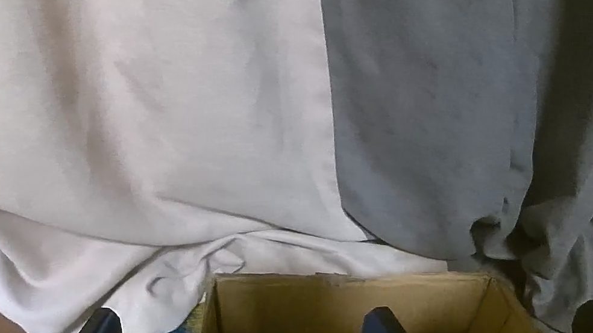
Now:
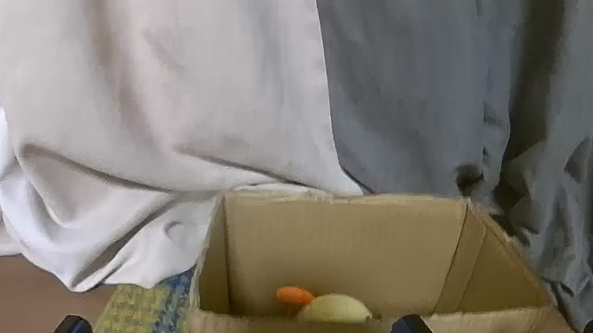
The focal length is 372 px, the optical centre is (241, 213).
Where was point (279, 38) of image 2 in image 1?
[278, 66]
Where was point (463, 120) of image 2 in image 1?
[487, 169]
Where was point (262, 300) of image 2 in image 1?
out of view
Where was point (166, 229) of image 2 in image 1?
[149, 287]
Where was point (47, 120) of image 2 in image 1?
[3, 178]
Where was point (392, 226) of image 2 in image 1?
[408, 304]
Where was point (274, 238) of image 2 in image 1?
[273, 321]
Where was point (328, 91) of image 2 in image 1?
[333, 127]
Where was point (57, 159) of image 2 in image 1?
[20, 217]
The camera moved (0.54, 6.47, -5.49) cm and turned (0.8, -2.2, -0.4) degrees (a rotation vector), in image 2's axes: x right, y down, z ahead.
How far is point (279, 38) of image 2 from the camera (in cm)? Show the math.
In image 1: (278, 66)
Lens distortion: too large to triangulate
Depth ≈ 38.7 cm
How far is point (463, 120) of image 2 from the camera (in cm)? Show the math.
In image 1: (487, 169)
Lens distortion: too large to triangulate
Depth ≈ 34.4 cm
